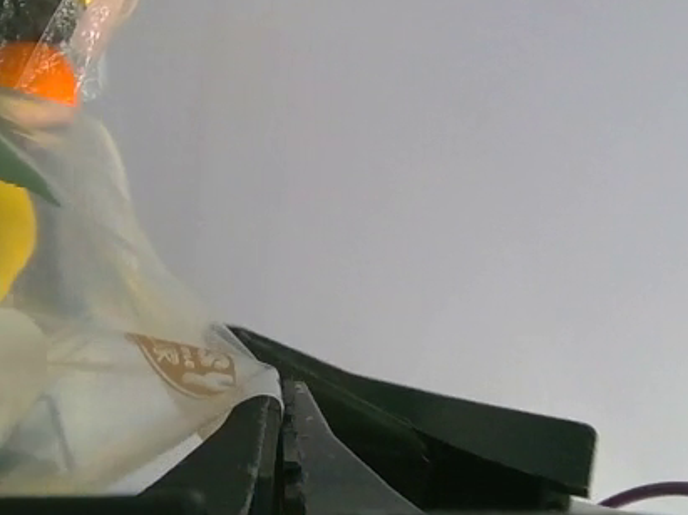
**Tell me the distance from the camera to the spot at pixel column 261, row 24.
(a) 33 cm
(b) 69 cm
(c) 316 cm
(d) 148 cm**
b

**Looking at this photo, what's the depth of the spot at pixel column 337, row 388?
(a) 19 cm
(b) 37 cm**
a

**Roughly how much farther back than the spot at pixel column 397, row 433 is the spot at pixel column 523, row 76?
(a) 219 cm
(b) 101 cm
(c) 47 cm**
c

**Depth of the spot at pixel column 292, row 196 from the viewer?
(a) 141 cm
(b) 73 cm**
b

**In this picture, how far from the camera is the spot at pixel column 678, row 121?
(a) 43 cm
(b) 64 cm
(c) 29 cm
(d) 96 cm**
b

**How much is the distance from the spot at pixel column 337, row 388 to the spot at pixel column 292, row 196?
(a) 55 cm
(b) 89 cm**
a

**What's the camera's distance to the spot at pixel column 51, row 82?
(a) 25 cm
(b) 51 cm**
b

